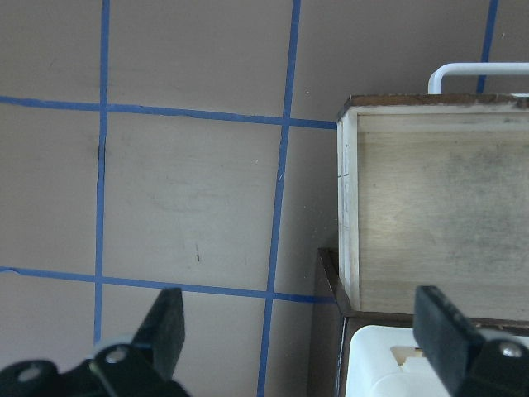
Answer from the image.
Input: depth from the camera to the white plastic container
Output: Approx. 26.1 cm
